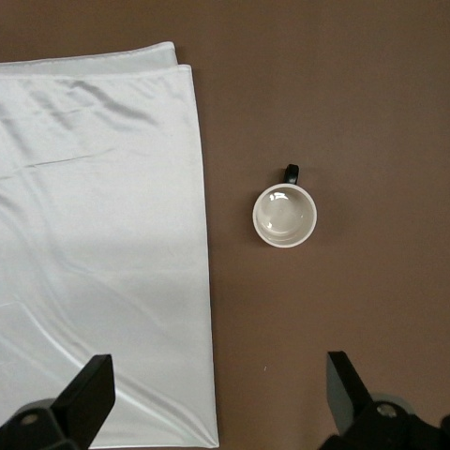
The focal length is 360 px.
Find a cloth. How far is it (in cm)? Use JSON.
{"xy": [75, 233], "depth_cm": 63.3}
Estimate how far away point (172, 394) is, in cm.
65.9
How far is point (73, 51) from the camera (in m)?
0.603
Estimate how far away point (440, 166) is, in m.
0.607
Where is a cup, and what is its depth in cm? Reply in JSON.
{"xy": [285, 215], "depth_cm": 62.0}
